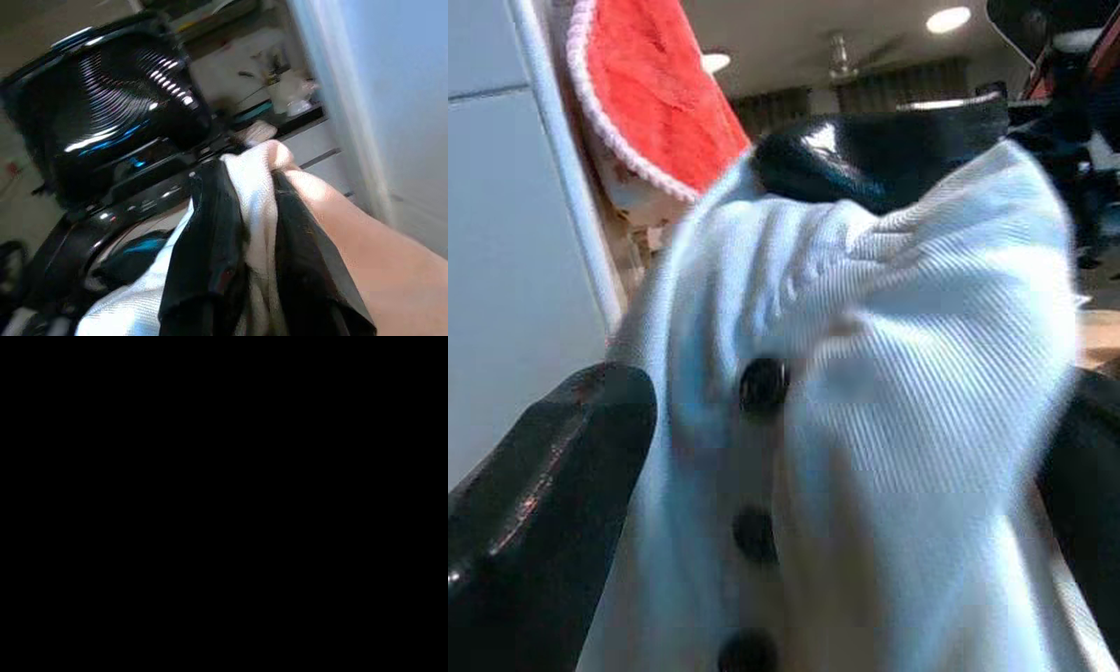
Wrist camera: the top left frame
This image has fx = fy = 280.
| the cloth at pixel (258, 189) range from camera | 73 millimeters. |
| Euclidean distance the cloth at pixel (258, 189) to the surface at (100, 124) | 719 millimeters. |
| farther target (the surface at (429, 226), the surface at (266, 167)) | The surface at (429, 226). |
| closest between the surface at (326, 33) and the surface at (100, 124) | The surface at (326, 33). |
